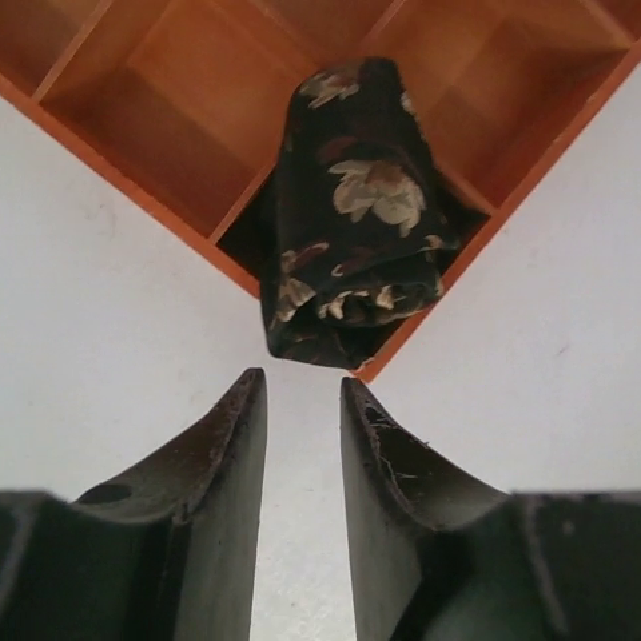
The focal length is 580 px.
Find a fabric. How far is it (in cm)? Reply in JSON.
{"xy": [363, 234], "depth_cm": 18.5}
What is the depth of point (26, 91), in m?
0.221
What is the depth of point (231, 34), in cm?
26.2
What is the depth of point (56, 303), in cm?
28.0
